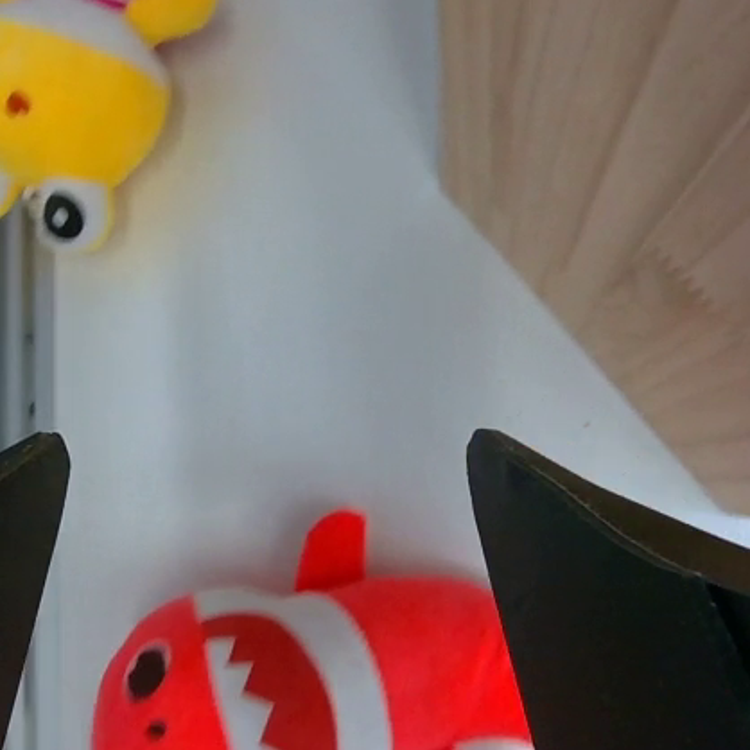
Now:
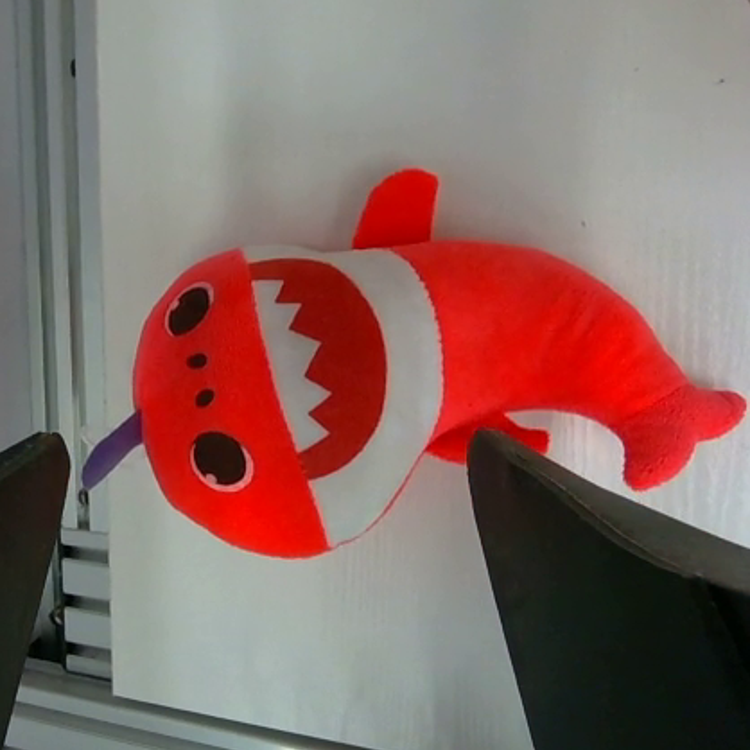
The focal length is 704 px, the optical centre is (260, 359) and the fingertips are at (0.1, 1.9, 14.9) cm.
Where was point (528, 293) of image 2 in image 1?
[457, 629]
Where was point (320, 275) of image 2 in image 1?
[268, 630]
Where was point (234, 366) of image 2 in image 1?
[192, 736]
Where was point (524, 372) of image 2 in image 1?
[463, 708]
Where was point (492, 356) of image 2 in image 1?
[432, 697]
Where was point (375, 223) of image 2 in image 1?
[314, 564]
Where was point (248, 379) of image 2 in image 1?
out of view
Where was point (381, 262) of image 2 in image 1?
[322, 613]
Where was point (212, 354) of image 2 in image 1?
[171, 723]
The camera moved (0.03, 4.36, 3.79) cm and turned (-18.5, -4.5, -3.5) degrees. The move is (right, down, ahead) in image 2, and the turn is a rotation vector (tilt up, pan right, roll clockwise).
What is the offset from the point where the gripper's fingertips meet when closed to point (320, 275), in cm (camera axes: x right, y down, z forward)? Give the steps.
Match in image 1: (268, 630)
Lens distortion: small
With the camera's turn undone = (268, 630) rotated by (18.5, 4.5, 3.5) degrees = (313, 392)
Parallax in y = 392 − 275 = 117 px
Pixels from centre = 392 − 359 = 33 px
Depth = (focal length × move down − pixels from centre × move ahead) / parallax = (704 × 4.36 − 33 × 3.79) / 117 = (3069.44 − 125.07) / 117 = 2944.37 / 117 = 25.2 cm
Right of the camera = (x − centre x) × depth / focal length = (320 − 260) × 25.2 / 704 = 2.1 cm
Down from the camera = (y − centre y) × depth / focal length = (275 − 359) × 25.2 / 704 = -3.0 cm
Offset = (right, down, depth) − fingertips = (2.1, -3.0, 25.2) − (0.1, 1.9, 14.9) = (2.0, -4.9, 10.3) cm
Between the fingers? no
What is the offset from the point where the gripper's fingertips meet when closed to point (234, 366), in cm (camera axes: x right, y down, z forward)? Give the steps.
Match in image 1: (192, 736)
Lens distortion: small
With the camera's turn undone = (192, 736) rotated by (18.5, 4.5, 3.5) degrees = (238, 475)
Parallax in y = 475 − 366 = 109 px
Pixels from centre = 475 − 359 = 116 px
Depth = (focal length × move down − pixels from centre × move ahead) / parallax = (704 × 4.36 − 116 × 3.79) / 109 = (3069.44 − 439.64) / 109 = 2629.8 / 109 = 24.1 cm
Right of the camera = (x − centre x) × depth / focal length = (234 − 260) × 24.1 / 704 = -0.9 cm
Down from the camera = (y − centre y) × depth / focal length = (366 − 359) × 24.1 / 704 = 0.2 cm
Offset = (right, down, depth) − fingertips = (-0.9, 0.2, 24.1) − (0.1, 1.9, 14.9) = (-1.0, -1.7, 9.2) cm
Between the fingers? no
